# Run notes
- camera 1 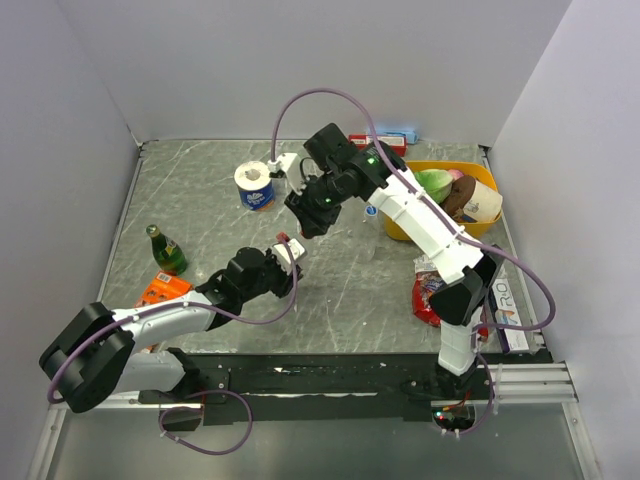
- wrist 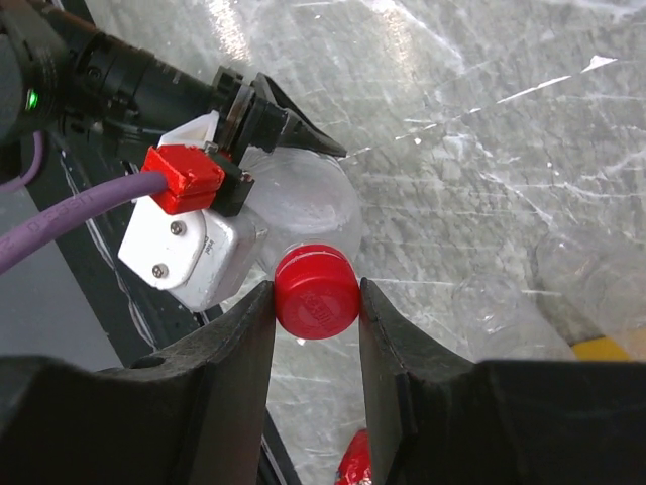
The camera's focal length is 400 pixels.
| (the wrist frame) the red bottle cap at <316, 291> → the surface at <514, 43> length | 32.0 centimetres |
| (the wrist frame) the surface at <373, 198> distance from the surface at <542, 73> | 18.3 centimetres |
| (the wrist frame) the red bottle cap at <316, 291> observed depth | 13.6 centimetres |
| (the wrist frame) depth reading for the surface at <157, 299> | 44.6 centimetres |
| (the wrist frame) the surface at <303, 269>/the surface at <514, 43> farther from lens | the surface at <514, 43> |
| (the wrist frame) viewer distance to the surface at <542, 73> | 34.1 centimetres |
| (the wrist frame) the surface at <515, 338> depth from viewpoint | 40.6 centimetres |
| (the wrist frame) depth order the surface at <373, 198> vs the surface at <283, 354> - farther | the surface at <283, 354> |
